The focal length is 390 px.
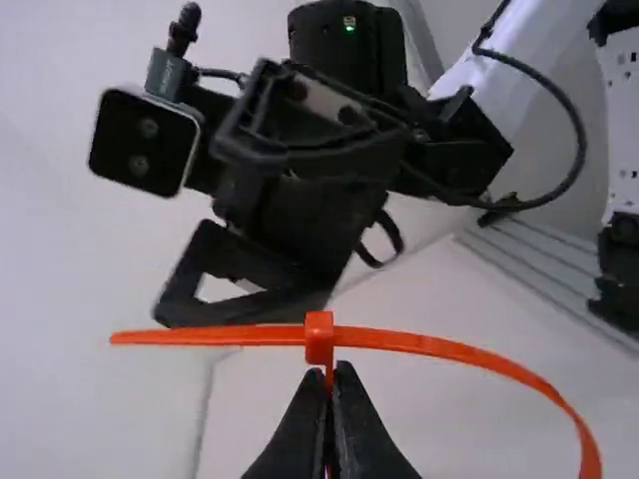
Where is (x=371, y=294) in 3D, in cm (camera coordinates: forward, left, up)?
(91.3, -10.2, -12.0)

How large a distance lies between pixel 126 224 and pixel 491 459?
78.2 cm

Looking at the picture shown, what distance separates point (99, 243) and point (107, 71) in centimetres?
34.1

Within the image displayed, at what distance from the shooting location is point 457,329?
2.224 feet

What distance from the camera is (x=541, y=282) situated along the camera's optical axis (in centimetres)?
64.3

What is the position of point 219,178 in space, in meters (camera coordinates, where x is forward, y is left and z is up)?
(0.187, 0.052, 0.031)

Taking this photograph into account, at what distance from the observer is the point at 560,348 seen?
21.52 inches

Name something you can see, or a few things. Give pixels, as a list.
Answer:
- red cable tie (318, 334)

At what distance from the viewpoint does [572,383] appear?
1.626ft

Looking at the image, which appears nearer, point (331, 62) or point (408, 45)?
point (331, 62)

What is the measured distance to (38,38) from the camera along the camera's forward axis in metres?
0.696

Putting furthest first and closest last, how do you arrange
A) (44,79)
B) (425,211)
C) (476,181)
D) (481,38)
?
(425,211) > (44,79) > (481,38) > (476,181)

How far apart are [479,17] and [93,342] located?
3.148 feet

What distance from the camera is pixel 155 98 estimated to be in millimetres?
169

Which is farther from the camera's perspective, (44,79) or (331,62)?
(44,79)

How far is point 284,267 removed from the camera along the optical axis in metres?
0.173

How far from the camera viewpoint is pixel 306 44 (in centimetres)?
23.0

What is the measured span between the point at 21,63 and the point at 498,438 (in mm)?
981
